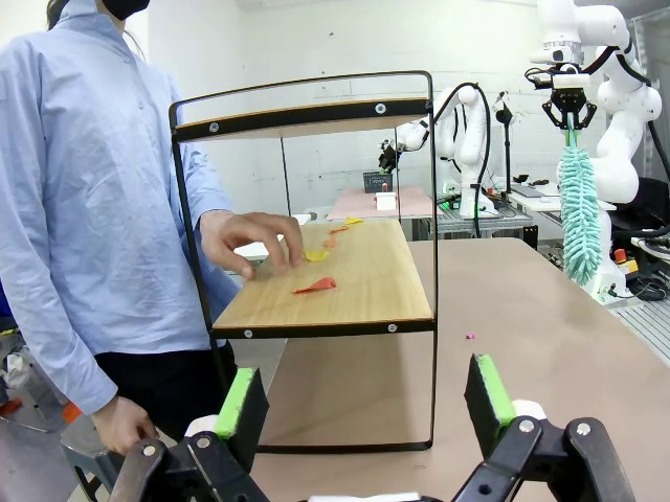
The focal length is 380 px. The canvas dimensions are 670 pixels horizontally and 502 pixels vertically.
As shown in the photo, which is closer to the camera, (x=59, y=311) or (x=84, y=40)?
(x=59, y=311)

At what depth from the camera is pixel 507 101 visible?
3266mm

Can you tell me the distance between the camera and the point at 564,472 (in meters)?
0.078

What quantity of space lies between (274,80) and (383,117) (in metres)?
3.478

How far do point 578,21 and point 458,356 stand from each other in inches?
28.15

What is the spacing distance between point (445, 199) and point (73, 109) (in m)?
2.317

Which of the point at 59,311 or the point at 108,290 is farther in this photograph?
the point at 108,290

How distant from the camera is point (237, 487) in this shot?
7.8cm

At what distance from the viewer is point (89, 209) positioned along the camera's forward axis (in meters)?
0.401

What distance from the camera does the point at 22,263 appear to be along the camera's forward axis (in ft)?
1.054

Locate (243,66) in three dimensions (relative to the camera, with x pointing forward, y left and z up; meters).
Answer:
(3.184, 0.860, 1.789)

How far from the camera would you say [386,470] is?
341 mm

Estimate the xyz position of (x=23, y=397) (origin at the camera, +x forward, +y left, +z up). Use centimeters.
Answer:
(163.7, 191.3, -86.7)

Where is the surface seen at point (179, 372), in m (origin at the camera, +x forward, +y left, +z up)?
(0.511, 0.229, -0.171)

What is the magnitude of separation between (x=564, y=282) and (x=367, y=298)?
593 millimetres

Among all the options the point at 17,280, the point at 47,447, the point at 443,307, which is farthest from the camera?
the point at 47,447

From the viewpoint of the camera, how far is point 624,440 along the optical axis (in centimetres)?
30.1

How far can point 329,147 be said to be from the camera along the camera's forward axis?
350.0 cm

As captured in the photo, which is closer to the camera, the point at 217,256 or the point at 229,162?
the point at 217,256

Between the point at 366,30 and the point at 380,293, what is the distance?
3.551m

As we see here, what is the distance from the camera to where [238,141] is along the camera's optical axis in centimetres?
305.6

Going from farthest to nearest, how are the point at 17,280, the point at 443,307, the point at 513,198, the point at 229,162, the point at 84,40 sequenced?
the point at 229,162 > the point at 513,198 > the point at 443,307 > the point at 84,40 > the point at 17,280

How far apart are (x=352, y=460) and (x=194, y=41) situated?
2636mm
